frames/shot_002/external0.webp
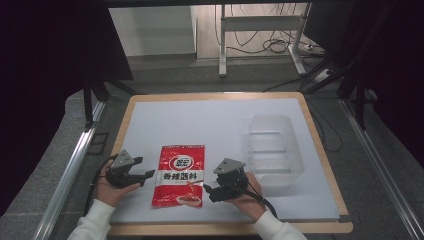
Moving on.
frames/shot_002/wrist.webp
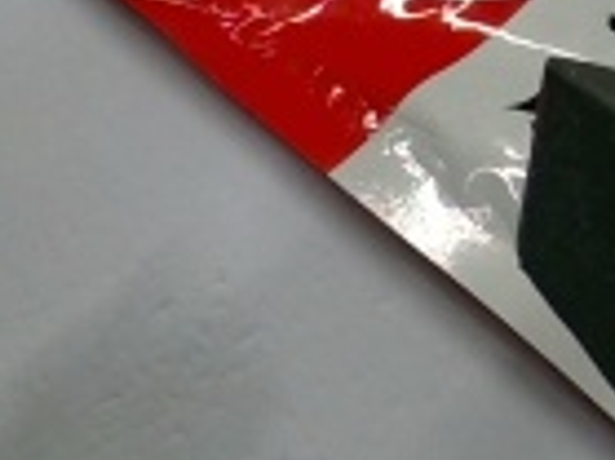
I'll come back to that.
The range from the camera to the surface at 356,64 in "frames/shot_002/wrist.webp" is 15.6 centimetres.
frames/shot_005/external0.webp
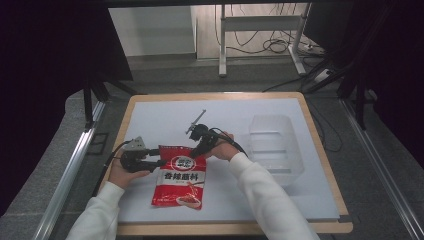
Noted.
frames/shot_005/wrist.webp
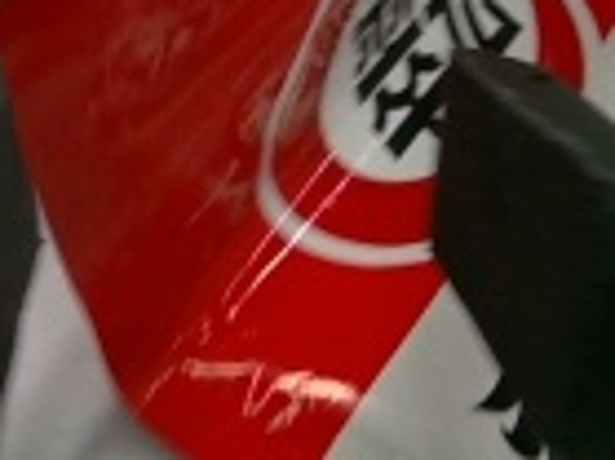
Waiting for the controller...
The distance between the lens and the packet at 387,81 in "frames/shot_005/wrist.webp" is 16.2 centimetres.
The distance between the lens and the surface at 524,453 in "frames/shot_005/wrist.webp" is 13.4 centimetres.
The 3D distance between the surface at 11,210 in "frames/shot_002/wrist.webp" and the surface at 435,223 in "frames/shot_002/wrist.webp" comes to 6.4 centimetres.
